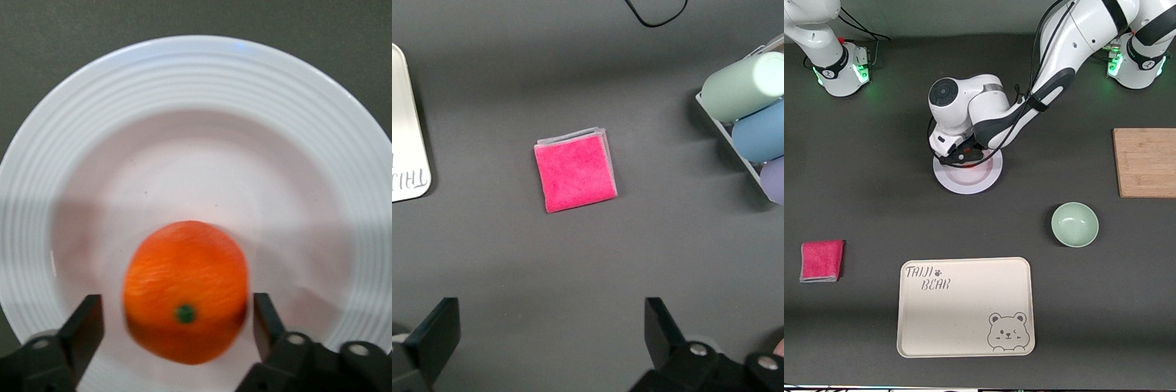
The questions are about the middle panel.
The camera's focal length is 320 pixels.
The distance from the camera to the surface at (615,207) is 546 mm.
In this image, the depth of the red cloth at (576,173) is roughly 522 mm.
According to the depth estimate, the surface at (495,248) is 544 mm from the camera.
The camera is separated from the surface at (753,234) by 558 mm.
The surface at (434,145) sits 530 mm from the camera.
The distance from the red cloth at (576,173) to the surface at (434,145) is 252 mm.
